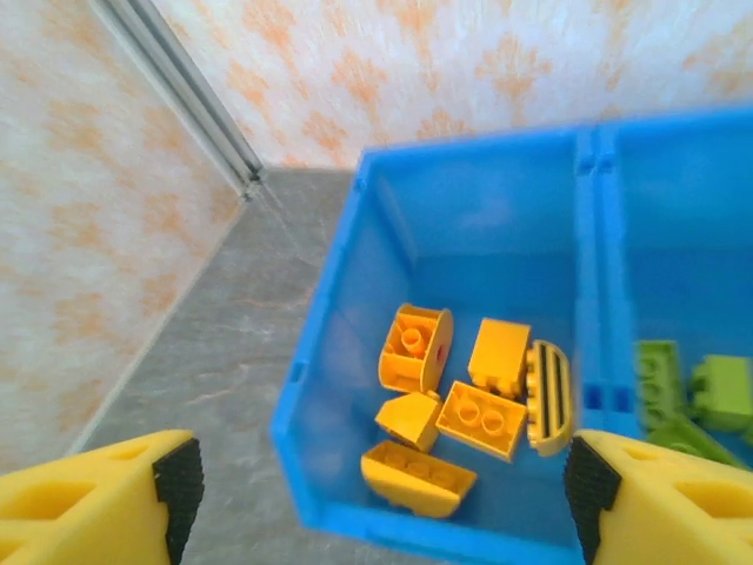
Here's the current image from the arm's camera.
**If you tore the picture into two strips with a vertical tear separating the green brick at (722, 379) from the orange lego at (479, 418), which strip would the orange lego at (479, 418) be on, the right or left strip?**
left

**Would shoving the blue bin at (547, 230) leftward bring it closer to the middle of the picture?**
yes

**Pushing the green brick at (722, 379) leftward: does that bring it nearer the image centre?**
yes

